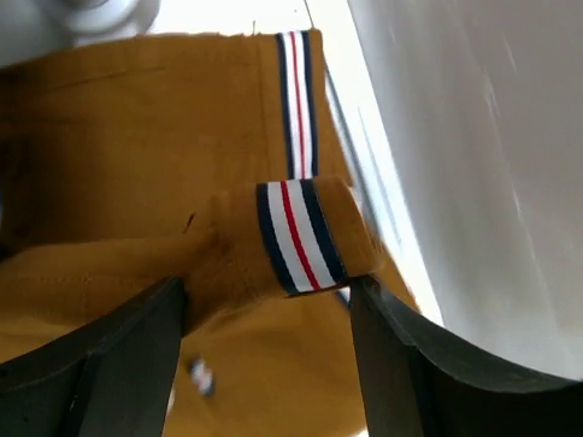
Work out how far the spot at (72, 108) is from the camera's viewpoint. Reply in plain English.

From the viewpoint of this photo, the spot at (72, 108) is 0.229 m away.

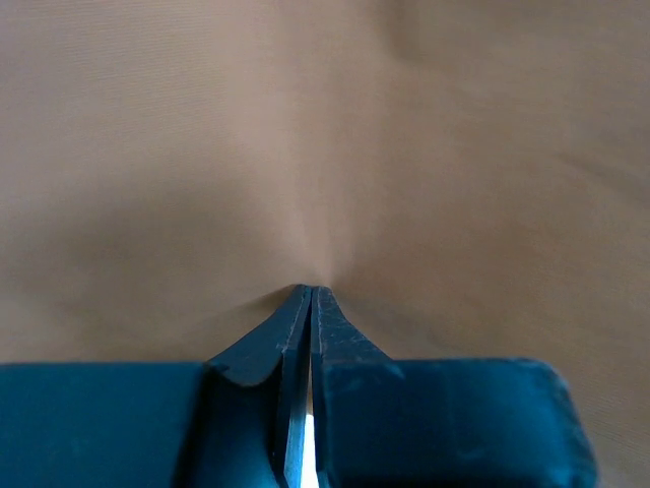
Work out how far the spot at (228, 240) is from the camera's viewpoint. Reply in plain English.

From the viewpoint of this photo, the spot at (228, 240) is 0.143 m away.

